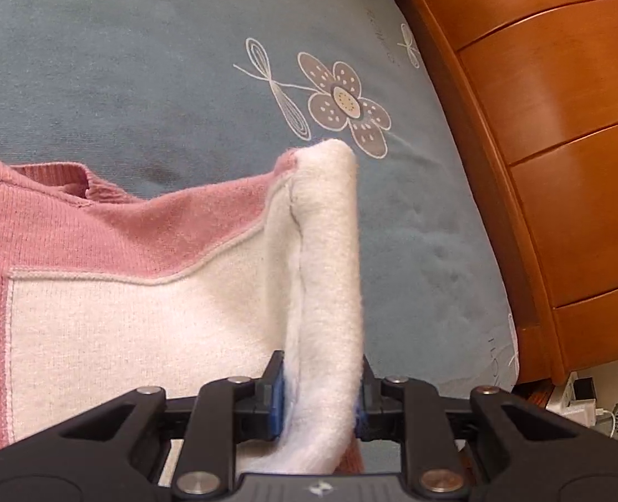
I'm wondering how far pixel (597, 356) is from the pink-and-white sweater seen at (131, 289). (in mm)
706
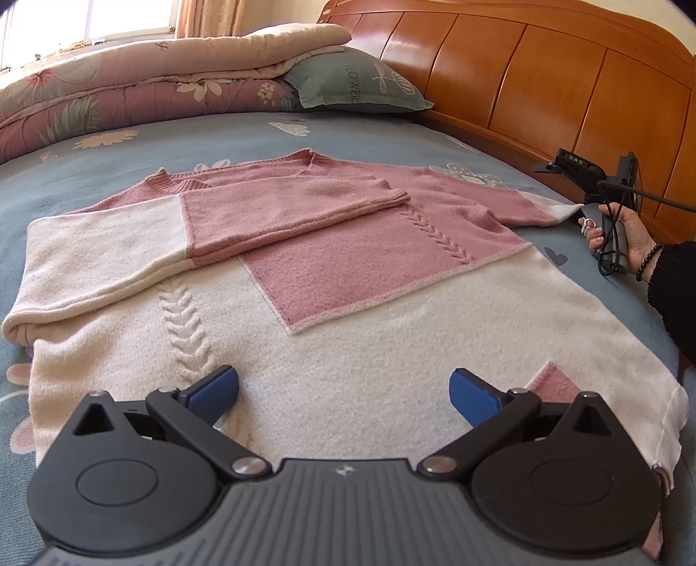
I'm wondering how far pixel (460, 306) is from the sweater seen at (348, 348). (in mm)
94
